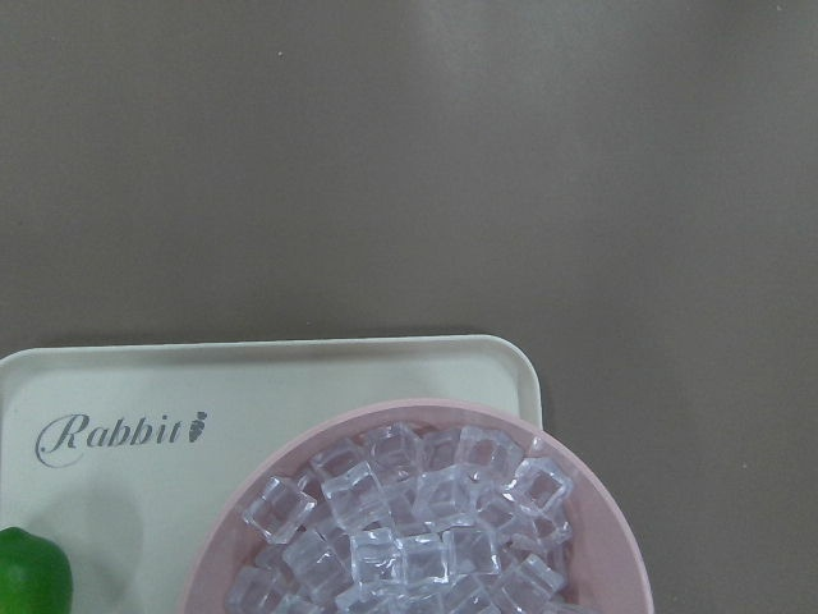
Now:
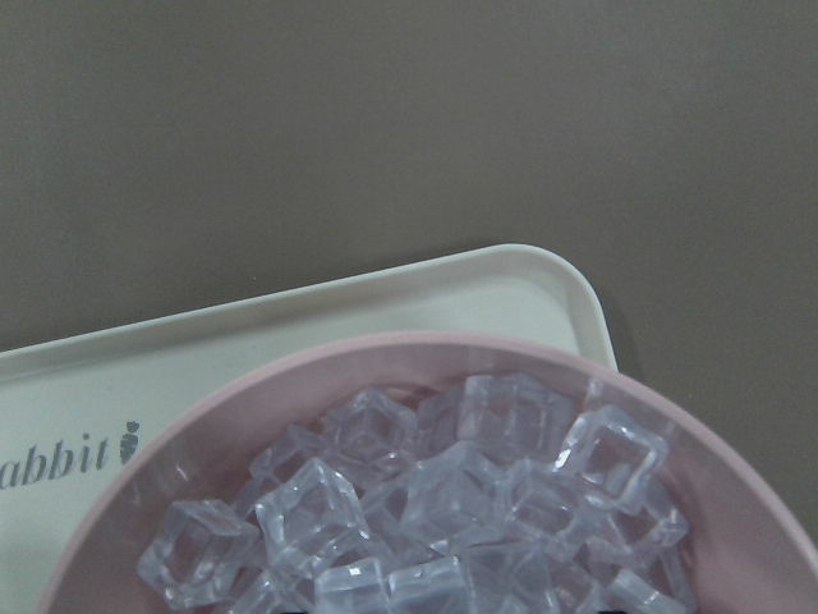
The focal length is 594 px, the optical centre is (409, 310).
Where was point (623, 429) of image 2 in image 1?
[551, 472]
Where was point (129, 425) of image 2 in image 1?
[199, 414]
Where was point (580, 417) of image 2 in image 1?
[526, 460]
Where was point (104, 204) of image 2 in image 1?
[202, 247]
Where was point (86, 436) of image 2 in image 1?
[164, 417]
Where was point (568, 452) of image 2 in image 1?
[516, 480]
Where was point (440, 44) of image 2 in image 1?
[463, 183]
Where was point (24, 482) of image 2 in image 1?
[110, 444]
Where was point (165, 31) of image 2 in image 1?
[268, 127]
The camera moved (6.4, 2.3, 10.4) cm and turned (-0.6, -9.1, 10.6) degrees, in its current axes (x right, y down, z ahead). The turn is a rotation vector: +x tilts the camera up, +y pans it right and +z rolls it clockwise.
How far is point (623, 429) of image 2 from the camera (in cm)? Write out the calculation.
Match in image 1: (551, 472)
Lens distortion: small
Without the rotation = (551, 472) rotated by (0.6, 9.1, -10.6) degrees = (684, 435)
Shift in x = 684 - 623 = 61 px
Pixels from centre = 684 - 409 = 275 px
Depth = (focal length * move right - pixels from centre * move ahead) / shift = (594 * 6.4 - 275 * 10.4) / 61 = (3801.6 - 2860) / 61 = 941.6 / 61 = 15.4 cm
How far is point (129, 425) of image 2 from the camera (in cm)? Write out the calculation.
Match in image 1: (199, 414)
Lens distortion: small
Without the rotation = (199, 414) rotated by (0.6, 9.1, -10.6) degrees = (321, 431)
Shift in x = 321 - 129 = 192 px
Pixels from centre = 321 - 409 = -88 px
Depth = (focal length * move right - pixels from centre * move ahead) / shift = (594 * 6.4 - (-88) * 10.4) / 192 = (3801.6 - (-915.2)) / 192 = 4716.8 / 192 = 24.6 cm
